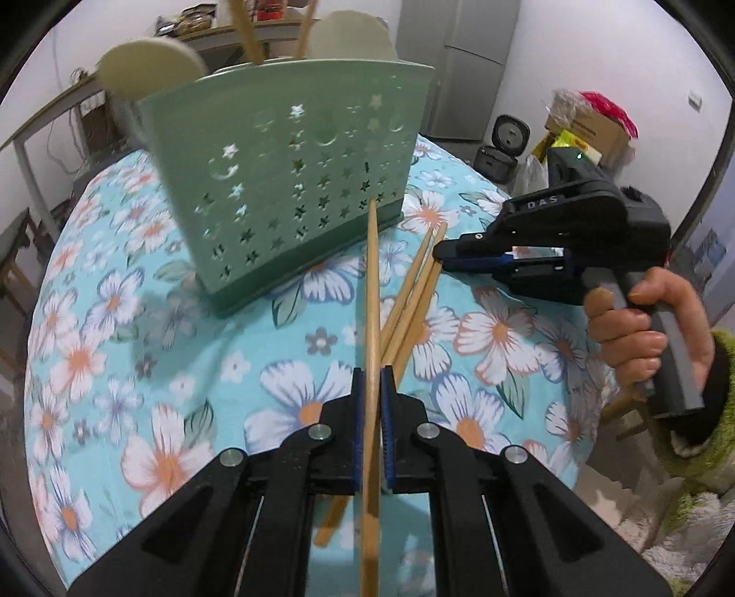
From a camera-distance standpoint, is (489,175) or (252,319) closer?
(252,319)

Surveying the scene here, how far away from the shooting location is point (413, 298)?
0.19 metres

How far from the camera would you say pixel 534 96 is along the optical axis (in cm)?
134.7

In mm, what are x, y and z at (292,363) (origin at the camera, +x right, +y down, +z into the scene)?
(-42, 31, 153)

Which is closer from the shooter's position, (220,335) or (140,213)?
(220,335)

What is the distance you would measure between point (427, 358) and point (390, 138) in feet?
0.49

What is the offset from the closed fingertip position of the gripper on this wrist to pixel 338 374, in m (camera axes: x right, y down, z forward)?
(-0.016, 0.001, 0.022)

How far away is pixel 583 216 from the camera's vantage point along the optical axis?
0.13 m

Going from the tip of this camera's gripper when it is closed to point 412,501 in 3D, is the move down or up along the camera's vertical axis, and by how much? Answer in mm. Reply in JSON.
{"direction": "down", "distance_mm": 60}

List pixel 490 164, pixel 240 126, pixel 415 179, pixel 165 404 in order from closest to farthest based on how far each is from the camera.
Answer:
pixel 240 126 → pixel 165 404 → pixel 415 179 → pixel 490 164

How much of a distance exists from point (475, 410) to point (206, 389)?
0.15 meters

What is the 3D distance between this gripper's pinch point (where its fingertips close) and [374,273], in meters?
0.06

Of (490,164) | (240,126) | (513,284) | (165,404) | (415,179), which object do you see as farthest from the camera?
(490,164)

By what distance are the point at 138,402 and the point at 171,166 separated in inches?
5.23

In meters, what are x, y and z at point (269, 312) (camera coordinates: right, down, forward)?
(-0.062, 0.002, 0.172)

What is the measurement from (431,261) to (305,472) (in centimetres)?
18.2

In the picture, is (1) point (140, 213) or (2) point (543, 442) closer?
(2) point (543, 442)

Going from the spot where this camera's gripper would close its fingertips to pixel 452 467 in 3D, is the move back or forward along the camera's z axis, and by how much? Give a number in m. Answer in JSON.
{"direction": "back", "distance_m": 0.067}

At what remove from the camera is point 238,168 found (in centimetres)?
11.3

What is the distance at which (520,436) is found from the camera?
141mm

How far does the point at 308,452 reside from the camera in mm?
70

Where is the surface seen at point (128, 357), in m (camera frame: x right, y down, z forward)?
(-0.159, 0.032, 0.136)

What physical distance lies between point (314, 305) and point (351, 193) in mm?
82

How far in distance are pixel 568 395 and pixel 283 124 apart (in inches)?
9.84

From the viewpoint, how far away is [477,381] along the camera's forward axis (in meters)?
0.16

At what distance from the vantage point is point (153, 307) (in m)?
0.16
